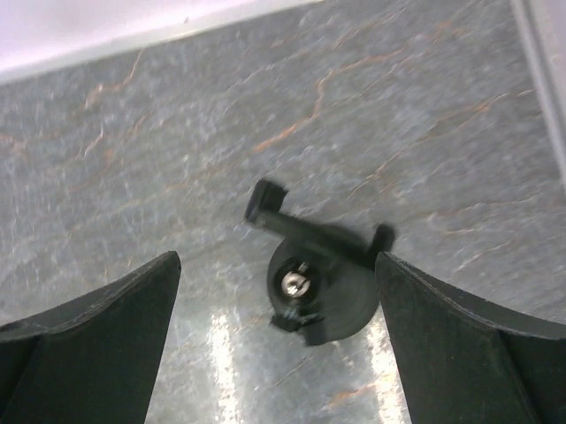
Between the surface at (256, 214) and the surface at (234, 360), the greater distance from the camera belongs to the surface at (234, 360).
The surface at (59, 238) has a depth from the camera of 414 mm.
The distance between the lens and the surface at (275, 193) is 182 mm.
